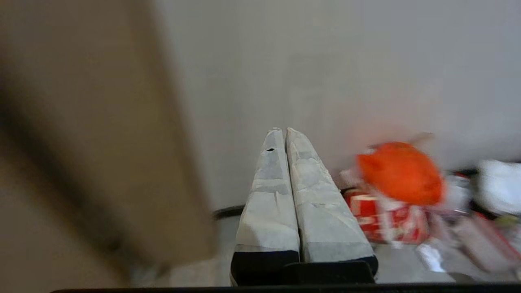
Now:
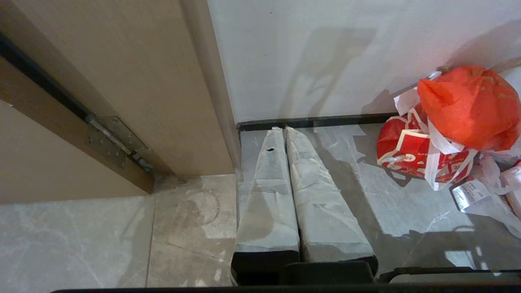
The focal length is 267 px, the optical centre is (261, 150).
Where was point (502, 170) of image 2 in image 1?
[450, 224]
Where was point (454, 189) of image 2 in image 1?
[417, 249]
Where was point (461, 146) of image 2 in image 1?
[402, 202]
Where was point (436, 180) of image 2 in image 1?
[395, 238]
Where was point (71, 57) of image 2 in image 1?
[80, 151]
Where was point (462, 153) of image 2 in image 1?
[406, 209]
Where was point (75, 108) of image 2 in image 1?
[71, 198]
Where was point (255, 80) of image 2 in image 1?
[226, 168]
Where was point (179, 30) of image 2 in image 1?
[163, 126]
